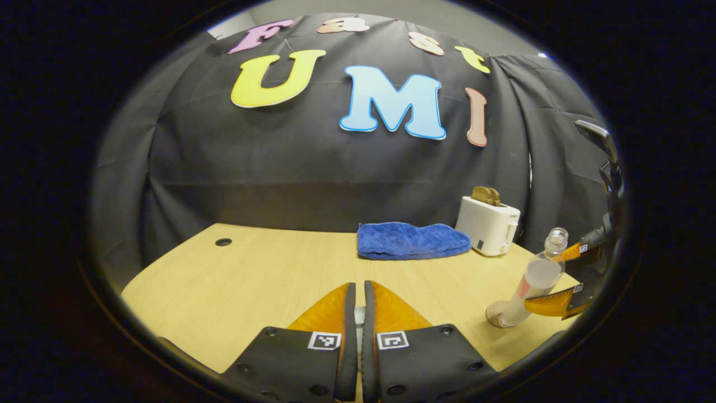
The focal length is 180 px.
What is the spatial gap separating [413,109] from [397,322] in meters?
0.65

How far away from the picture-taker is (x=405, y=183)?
57.0 centimetres

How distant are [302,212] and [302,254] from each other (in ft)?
0.57

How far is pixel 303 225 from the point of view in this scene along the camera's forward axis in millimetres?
582

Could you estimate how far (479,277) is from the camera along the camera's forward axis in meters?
0.32

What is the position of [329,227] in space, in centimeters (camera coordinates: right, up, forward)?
(-9.4, -7.4, 59.3)

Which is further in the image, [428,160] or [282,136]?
[428,160]

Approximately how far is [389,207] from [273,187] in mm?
385

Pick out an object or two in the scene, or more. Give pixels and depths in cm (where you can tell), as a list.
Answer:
- white toaster (487, 224): 42.3 cm
- round coaster (497, 314)
- water bottle (536, 279)
- blue towel (412, 240): 50.3 cm
- wooden table (251, 274): 31.7 cm

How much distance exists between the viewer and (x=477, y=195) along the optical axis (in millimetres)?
501

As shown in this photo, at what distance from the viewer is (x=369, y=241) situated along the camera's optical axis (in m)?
0.49

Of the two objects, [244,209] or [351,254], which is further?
[244,209]

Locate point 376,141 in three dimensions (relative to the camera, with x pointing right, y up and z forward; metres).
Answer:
(0.061, 0.238, 0.524)

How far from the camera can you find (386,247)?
45.2 centimetres

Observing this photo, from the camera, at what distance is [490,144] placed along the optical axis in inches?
22.32

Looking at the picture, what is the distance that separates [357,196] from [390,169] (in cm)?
14.6

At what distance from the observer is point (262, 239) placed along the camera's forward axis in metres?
0.50

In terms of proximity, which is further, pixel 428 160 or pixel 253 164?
pixel 428 160
